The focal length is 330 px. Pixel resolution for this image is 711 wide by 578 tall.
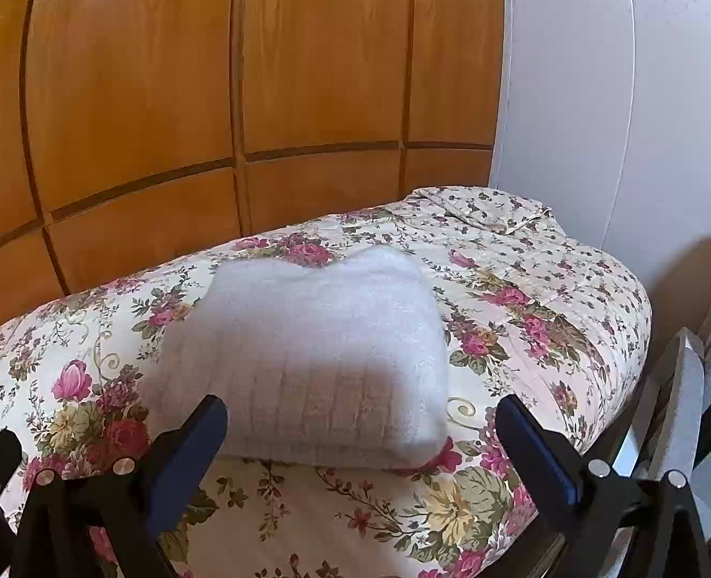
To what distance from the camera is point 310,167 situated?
62.3cm

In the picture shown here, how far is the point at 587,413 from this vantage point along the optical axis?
28.5 centimetres

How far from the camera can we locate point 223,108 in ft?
1.533

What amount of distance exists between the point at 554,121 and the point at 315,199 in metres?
0.668

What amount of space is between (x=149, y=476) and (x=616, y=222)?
94.8 cm

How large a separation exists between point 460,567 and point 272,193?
0.638 m

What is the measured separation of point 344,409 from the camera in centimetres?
21.2

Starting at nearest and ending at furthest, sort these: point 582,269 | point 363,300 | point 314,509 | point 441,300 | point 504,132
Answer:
point 314,509 → point 363,300 → point 441,300 → point 582,269 → point 504,132

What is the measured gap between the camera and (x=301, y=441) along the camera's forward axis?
204 mm

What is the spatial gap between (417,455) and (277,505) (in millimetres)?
106

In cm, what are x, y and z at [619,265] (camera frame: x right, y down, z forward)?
(60.7, -6.4, 57.1)

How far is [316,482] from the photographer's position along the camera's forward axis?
0.679 feet

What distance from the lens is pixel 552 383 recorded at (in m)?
0.297

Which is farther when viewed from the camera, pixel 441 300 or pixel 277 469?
pixel 441 300

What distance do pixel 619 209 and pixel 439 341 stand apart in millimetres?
723

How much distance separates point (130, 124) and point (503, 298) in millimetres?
644

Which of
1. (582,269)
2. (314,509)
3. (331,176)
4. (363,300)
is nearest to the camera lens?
(314,509)

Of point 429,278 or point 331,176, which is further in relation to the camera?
point 331,176

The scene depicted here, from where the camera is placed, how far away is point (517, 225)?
636 mm

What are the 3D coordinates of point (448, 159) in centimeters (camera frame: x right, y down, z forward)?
(24.5, -34.5, 79.7)

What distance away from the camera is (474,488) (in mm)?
209

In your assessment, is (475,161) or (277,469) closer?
(277,469)

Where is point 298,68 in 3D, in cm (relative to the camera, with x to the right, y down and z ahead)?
(-10.4, -40.5, 49.2)
